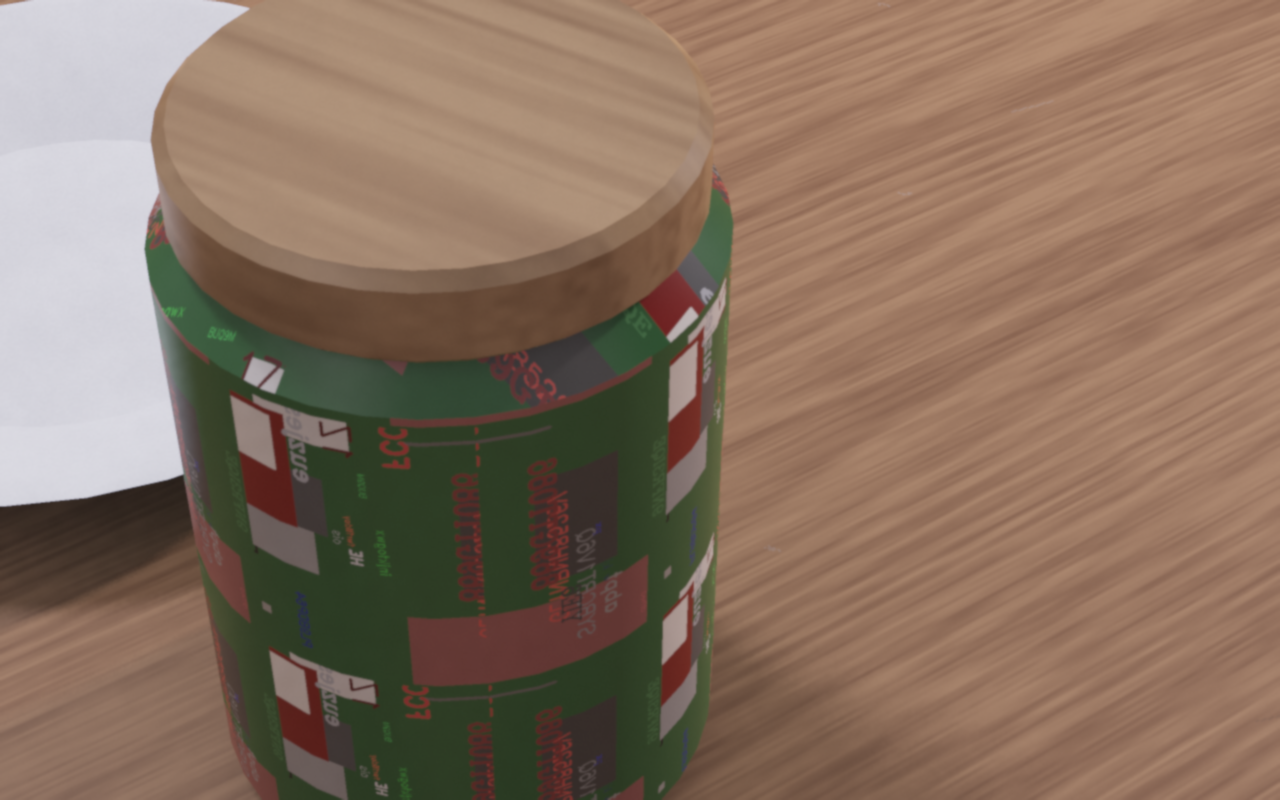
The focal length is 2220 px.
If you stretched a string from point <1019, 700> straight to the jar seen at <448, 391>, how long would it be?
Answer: 5.7 in
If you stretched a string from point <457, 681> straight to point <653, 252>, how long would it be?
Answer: 2.8 in
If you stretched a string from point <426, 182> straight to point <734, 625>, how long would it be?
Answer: 5.4 in
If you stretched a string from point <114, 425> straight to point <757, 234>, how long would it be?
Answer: 5.6 in
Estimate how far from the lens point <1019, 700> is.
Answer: 15.1 in
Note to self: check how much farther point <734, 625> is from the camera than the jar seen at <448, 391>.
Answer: 4.5 in
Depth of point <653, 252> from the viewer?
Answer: 11.2 in
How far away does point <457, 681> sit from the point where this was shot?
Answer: 12.4 in
